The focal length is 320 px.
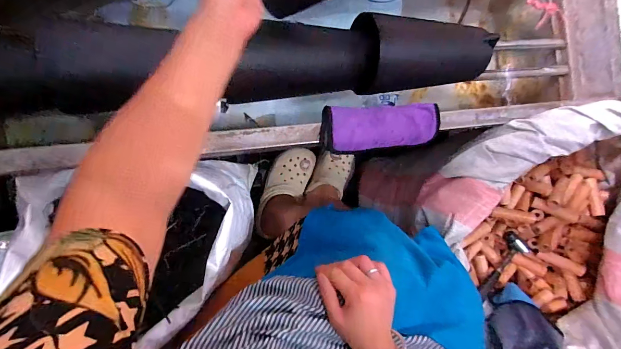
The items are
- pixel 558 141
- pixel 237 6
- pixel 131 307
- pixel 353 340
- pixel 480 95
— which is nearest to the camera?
pixel 131 307

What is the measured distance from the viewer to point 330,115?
1.736 ft

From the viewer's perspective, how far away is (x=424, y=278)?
47.9cm

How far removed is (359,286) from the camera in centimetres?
41.2

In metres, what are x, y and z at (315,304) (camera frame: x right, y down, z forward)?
(0.007, 0.174, 0.431)

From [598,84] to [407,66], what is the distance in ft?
1.433

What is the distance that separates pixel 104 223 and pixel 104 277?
8.1cm

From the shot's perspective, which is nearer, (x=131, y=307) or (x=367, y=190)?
(x=131, y=307)

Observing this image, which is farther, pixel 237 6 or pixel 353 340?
pixel 353 340

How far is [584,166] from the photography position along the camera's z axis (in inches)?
26.67

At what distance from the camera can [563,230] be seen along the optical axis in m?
0.661

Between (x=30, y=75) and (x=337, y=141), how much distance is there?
0.628 m

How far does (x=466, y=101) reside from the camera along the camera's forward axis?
0.878m

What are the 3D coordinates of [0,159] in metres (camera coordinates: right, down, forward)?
(-0.424, -0.021, 0.442)

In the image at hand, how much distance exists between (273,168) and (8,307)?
69.1 cm

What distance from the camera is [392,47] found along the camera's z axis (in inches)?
20.44

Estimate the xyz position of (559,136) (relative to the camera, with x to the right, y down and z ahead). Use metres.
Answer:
(0.413, -0.064, 0.537)

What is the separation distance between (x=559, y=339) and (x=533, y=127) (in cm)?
36.2

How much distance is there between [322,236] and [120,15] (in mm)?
669

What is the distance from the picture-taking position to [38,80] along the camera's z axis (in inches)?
25.89

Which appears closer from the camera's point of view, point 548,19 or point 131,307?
point 131,307

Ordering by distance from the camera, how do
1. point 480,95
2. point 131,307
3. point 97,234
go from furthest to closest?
point 480,95 → point 97,234 → point 131,307

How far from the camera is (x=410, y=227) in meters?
0.694
